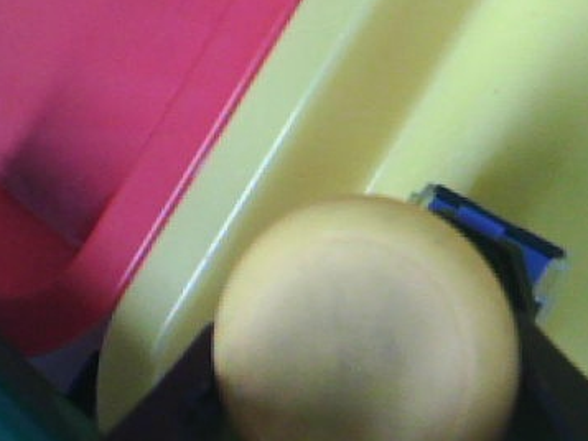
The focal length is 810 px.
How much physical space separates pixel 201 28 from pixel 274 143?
0.184ft

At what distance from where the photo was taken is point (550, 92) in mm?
174

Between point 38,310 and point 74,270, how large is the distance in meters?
0.012

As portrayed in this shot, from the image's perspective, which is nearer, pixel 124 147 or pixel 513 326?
pixel 513 326

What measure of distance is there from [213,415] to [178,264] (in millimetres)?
85

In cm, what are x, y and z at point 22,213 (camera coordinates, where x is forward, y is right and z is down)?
(22.8, -7.3, -0.2)

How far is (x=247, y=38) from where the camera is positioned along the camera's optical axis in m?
0.170

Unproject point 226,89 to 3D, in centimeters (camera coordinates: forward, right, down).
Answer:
(17.3, -1.4, -2.8)

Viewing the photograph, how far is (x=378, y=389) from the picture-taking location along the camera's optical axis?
0.316 feet

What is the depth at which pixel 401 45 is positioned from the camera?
17.0 centimetres

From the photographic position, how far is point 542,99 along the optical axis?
17.5 cm

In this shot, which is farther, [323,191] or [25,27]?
[25,27]

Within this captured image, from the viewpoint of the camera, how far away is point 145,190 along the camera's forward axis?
180 mm

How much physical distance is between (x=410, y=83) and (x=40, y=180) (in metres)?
0.108

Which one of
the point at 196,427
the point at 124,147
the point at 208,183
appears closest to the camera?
the point at 196,427

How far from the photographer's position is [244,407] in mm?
100

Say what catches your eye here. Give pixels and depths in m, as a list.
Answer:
- round yellow push button (368, 354): 0.097 m

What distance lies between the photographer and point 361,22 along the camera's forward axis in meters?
0.160
